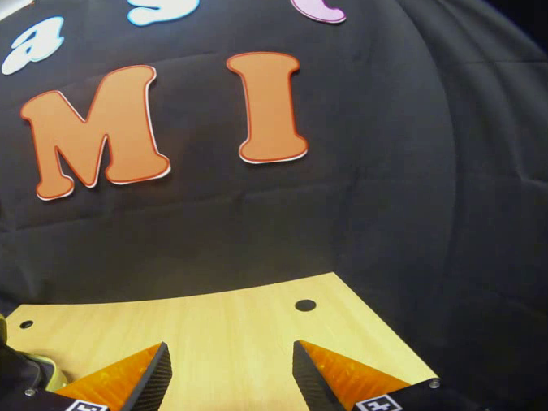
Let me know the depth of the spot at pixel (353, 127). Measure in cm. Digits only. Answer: 62.3
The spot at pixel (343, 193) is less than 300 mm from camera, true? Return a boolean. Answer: false
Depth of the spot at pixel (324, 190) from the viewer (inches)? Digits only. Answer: 25.8
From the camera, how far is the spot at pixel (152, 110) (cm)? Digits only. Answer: 48.3
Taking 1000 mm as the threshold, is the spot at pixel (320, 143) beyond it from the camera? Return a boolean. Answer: false
